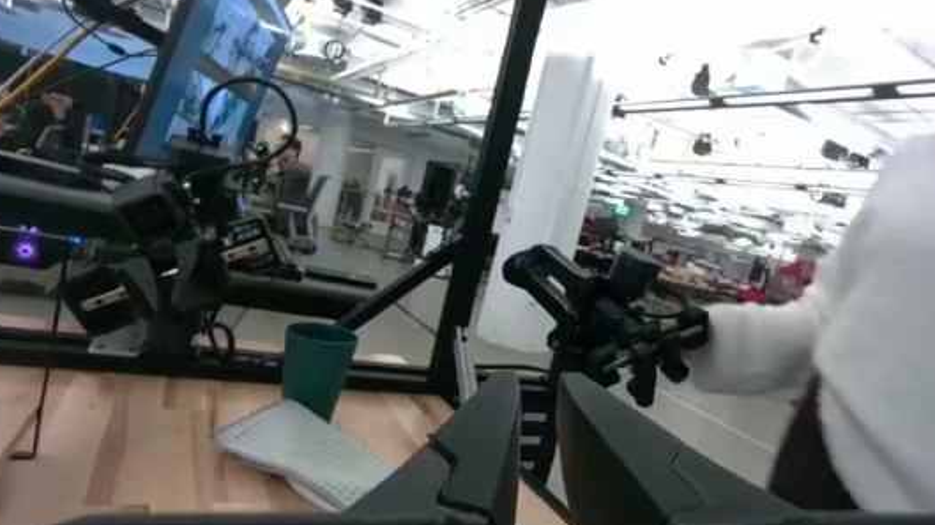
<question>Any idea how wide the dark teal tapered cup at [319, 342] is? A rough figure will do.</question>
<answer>7 cm</answer>
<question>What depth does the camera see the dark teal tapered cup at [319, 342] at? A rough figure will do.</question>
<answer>62 cm</answer>
